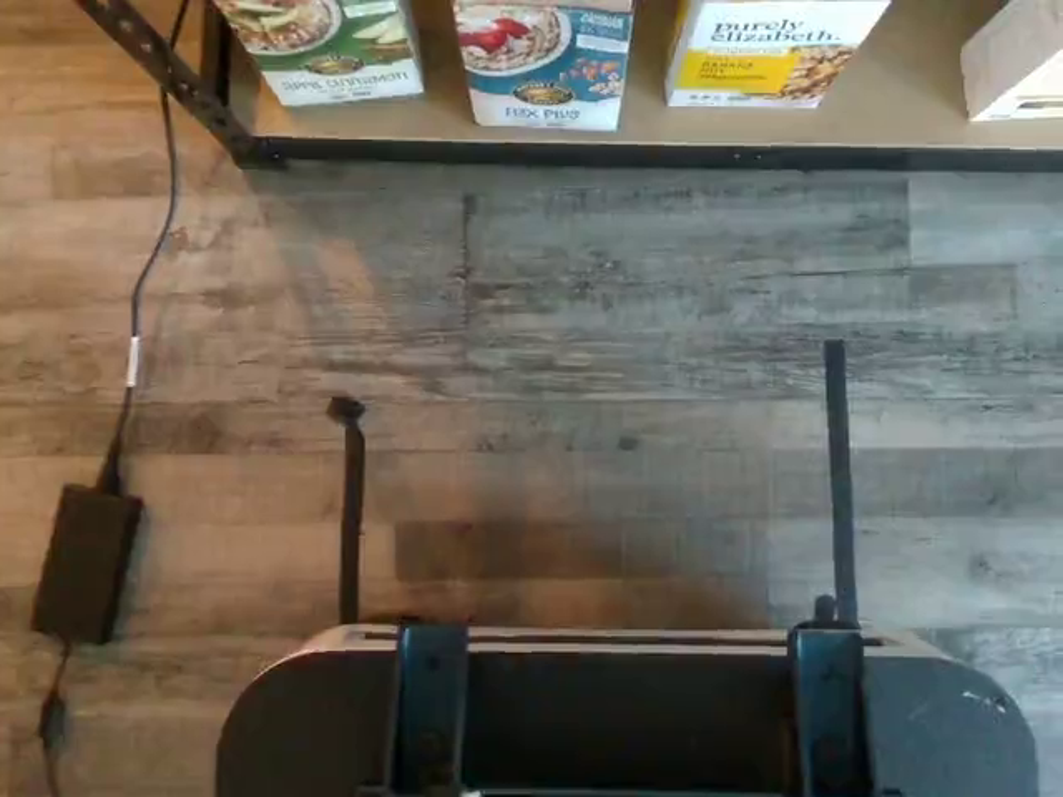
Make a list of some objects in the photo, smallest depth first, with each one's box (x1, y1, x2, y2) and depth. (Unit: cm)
blue oatmeal box: [453, 0, 633, 130], 76.0 cm
white and yellow granola box: [666, 0, 889, 108], 76.8 cm
white box: [216, 0, 424, 106], 77.9 cm
white box: [962, 0, 1063, 121], 80.0 cm
black power adapter: [32, 485, 143, 644], 94.2 cm

